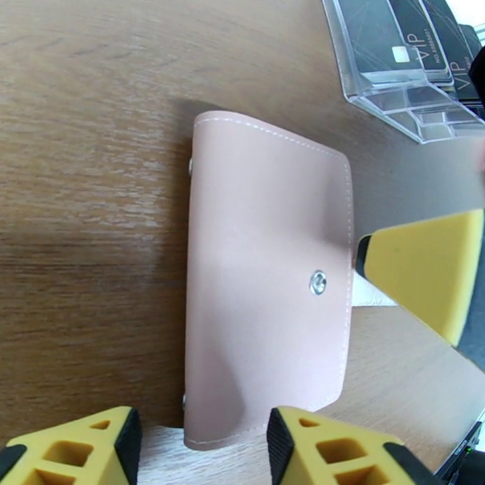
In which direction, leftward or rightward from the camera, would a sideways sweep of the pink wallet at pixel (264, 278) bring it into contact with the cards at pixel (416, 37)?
Rightward.
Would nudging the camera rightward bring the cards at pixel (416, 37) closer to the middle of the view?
Yes.
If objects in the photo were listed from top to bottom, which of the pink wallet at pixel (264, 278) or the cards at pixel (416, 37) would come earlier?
The cards.
